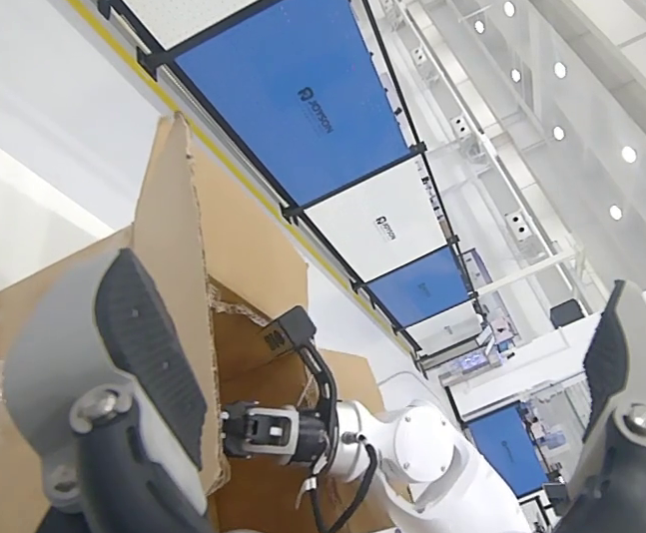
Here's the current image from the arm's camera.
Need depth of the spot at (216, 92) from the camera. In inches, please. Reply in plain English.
From the lens, the spot at (216, 92) is about 103.7 in away.

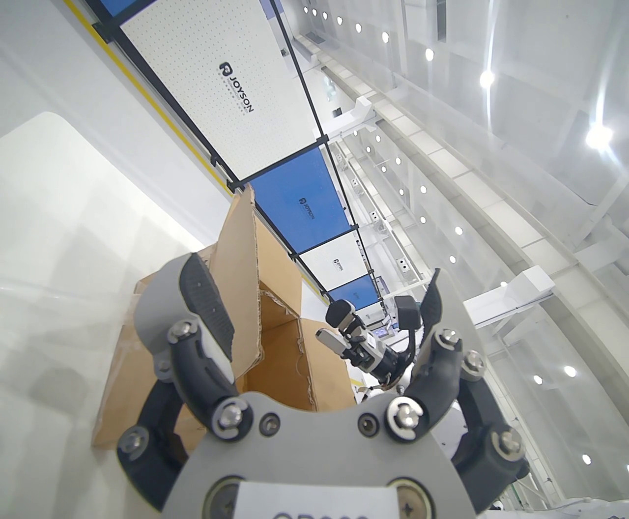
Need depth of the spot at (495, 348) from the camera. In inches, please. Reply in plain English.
From the lens, the spot at (495, 348) is about 319.1 in away.

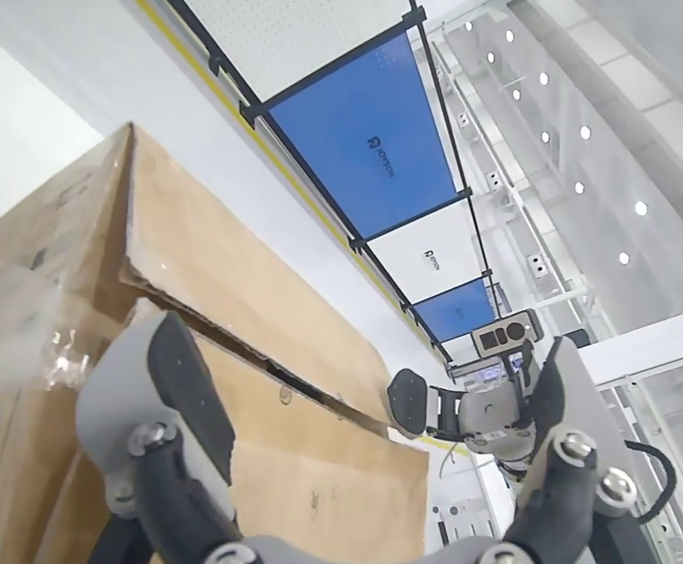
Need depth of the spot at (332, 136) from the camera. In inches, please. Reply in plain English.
From the lens, the spot at (332, 136) is about 101.2 in away.

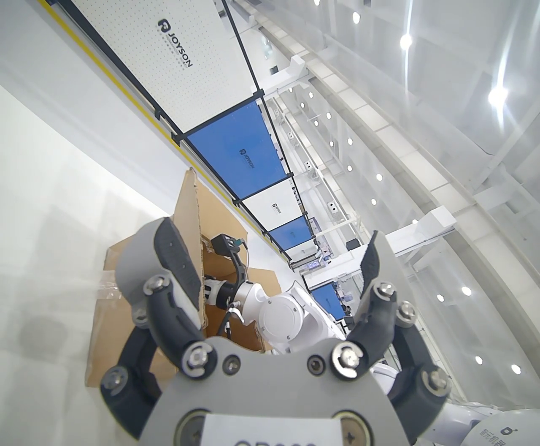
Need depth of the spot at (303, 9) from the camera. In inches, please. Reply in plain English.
From the lens, the spot at (303, 9) is about 363.0 in away.

